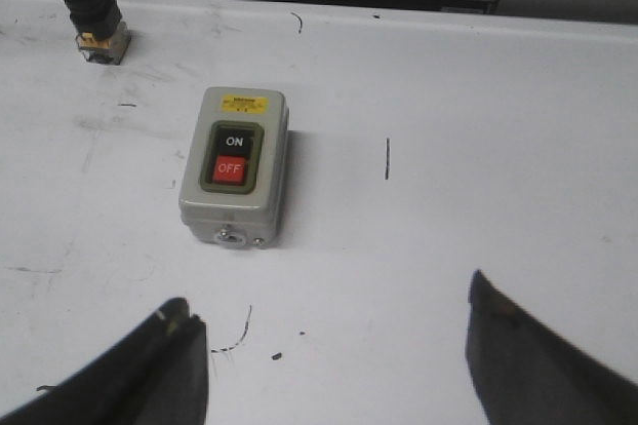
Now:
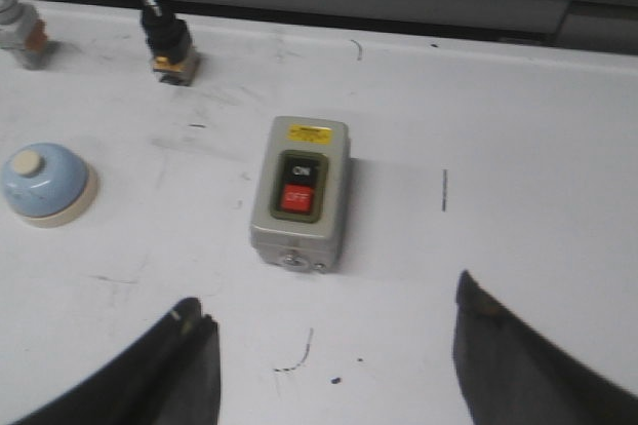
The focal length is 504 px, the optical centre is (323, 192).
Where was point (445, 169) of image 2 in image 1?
[388, 138]
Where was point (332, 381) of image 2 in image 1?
[273, 357]
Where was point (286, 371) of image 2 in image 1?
[224, 351]
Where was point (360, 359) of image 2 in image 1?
[302, 333]
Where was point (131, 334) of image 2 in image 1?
[56, 324]
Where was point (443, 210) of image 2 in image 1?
[386, 179]
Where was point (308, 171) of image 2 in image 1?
[241, 142]
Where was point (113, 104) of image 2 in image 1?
[36, 85]
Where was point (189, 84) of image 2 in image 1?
[119, 63]
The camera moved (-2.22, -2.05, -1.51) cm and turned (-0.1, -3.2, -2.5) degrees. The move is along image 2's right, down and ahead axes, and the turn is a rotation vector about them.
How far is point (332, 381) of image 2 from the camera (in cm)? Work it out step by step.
In image 1: (273, 357)
Lens distortion: small
Corrected for the turn = (273, 357) rotated by (0.1, 3.2, 2.5) degrees = (294, 354)
Shift in x = 294 - 332 = -38 px
Pixels from centre = 294 - 323 = -29 px
Depth = (focal length · move right - pixels from centre · move ahead) / shift = (504 · (-2.22) - (-29) · (-1.51)) / (-38) = (-1118.88 - 43.79) / (-38) = -1162.67 / (-38) = 30.6 cm
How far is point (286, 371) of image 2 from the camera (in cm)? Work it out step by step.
In image 1: (224, 351)
Lens distortion: small
Corrected for the turn = (224, 351) rotated by (0.1, 3.2, 2.5) degrees = (246, 345)
Shift in x = 246 - 286 = -40 px
Pixels from centre = 246 - 323 = -77 px
Depth = (focal length · move right - pixels from centre · move ahead) / shift = (504 · (-2.22) - (-77) · (-1.51)) / (-40) = (-1118.88 - 116.27) / (-40) = -1235.15 / (-40) = 30.9 cm
